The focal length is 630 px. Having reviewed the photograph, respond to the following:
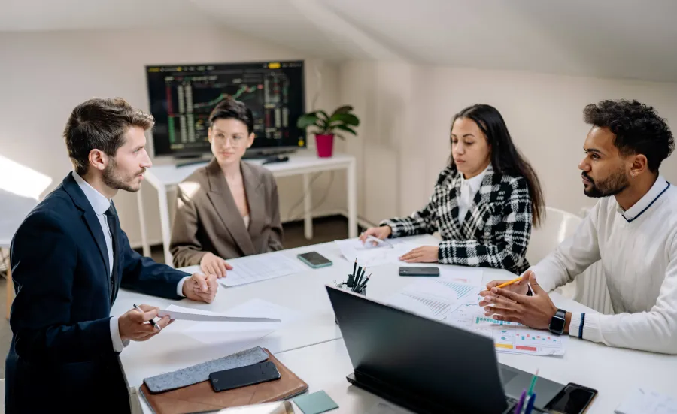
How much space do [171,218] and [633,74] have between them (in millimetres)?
3190

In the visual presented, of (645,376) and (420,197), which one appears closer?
(645,376)

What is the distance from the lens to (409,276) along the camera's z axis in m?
2.05

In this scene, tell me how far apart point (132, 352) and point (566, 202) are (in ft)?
7.11

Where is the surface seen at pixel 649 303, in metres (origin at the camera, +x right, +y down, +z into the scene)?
(0.90, 0.28, 1.81)

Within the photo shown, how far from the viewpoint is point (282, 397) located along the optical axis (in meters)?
1.35

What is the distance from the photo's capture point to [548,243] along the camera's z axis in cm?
246

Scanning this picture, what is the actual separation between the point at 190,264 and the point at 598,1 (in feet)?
5.55

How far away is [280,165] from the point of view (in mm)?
3953

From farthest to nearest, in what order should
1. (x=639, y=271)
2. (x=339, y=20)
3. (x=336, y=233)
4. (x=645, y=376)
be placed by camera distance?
(x=336, y=233) > (x=339, y=20) > (x=639, y=271) > (x=645, y=376)

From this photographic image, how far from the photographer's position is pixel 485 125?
2285mm

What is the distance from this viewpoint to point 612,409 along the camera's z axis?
1285mm

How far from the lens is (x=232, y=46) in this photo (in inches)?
175

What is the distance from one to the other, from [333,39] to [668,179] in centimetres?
234

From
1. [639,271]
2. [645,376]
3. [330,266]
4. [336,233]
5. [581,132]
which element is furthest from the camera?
[336,233]

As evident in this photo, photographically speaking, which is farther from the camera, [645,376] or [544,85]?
[544,85]

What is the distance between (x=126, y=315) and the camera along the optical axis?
1.49m

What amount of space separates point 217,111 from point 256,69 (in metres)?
1.59

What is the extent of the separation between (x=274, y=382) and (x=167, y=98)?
9.67ft

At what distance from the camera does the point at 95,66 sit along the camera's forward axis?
4.04 m

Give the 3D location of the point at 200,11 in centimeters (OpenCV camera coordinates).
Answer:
(-91, -130, 415)

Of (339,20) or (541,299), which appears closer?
(541,299)

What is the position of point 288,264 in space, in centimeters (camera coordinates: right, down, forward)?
(-17, 20, 217)
